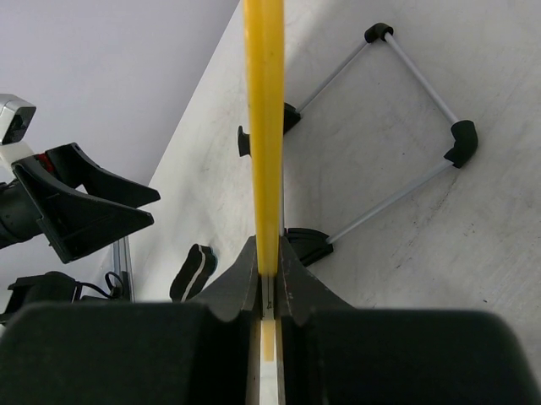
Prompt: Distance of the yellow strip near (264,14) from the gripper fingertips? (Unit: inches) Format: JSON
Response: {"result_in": 4.2}

